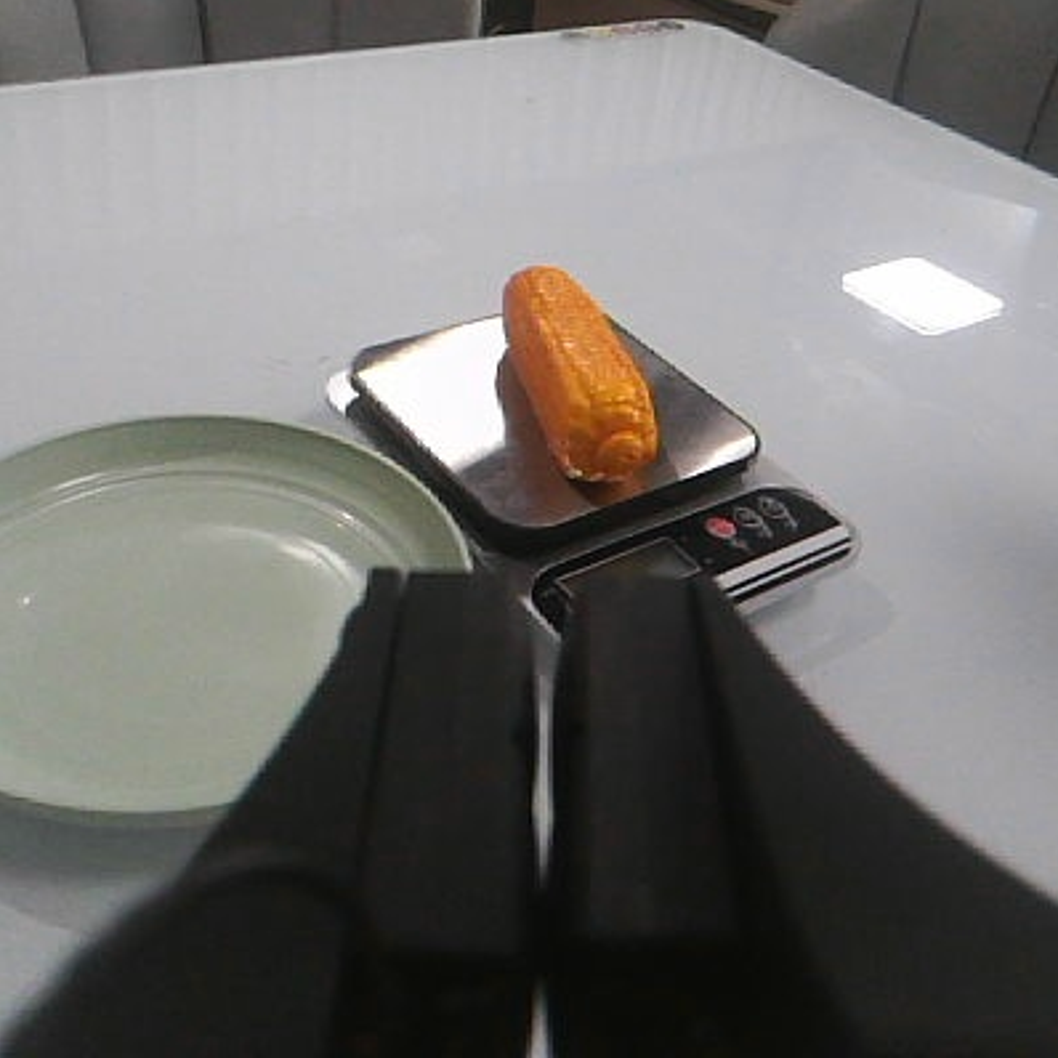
(1) Pushing it toward the image centre, which direction does the plate at column 102, row 626 go: left or right?
Solution: right
(2) If I pad the canvas so the plate at column 102, row 626 ends up centred, which side needs no padding, left or right?
Solution: right
